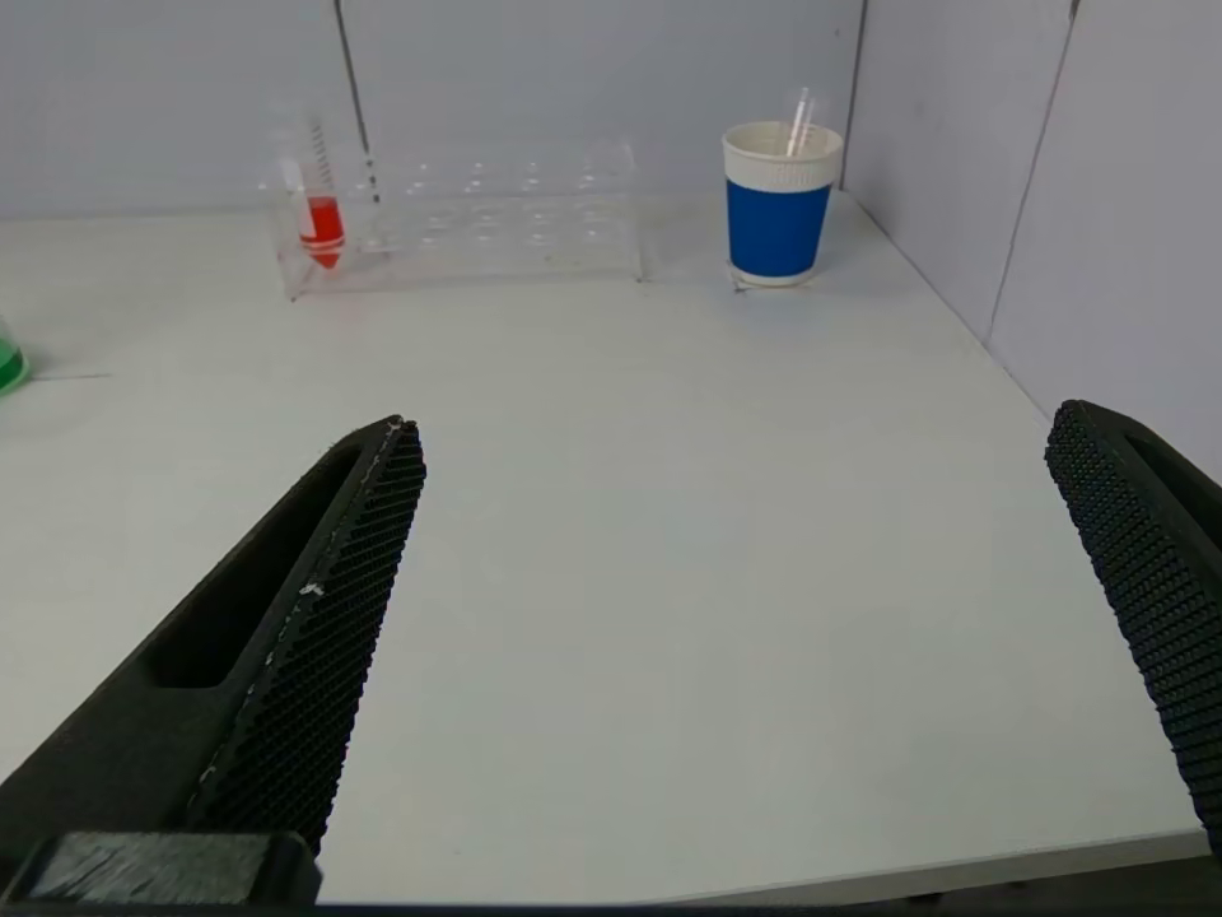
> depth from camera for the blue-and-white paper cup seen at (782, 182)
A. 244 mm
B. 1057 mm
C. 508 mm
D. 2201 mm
C
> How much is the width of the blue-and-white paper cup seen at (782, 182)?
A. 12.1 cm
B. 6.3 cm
B
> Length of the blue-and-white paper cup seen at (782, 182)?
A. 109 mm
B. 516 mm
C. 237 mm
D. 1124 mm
A
